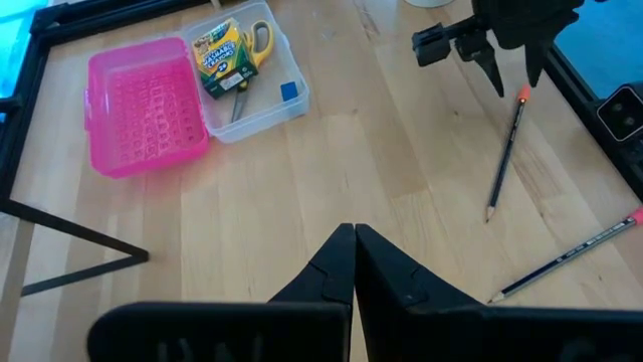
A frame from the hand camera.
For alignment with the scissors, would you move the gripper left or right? Left.
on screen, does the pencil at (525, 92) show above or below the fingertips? Above.
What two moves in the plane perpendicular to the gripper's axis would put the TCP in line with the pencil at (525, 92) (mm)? 229 mm right, 28 mm up.
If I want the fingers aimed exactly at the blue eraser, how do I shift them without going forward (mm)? 59 mm left, 27 mm up.
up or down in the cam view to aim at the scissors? Up.
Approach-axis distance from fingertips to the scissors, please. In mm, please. 399 mm.
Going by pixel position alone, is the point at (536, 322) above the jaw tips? No.
